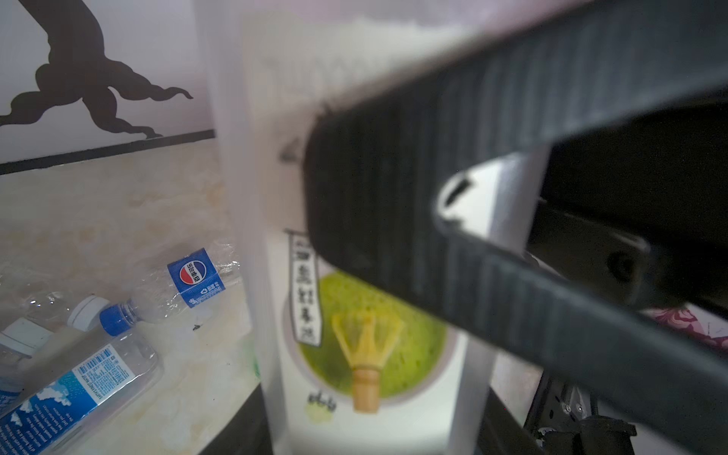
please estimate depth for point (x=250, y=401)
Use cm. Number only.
6.5

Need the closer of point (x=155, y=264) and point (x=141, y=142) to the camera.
point (x=155, y=264)

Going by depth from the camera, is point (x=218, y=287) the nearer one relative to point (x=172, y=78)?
Yep.

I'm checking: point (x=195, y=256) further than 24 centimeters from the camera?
Yep.

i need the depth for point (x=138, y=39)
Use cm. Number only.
36.0

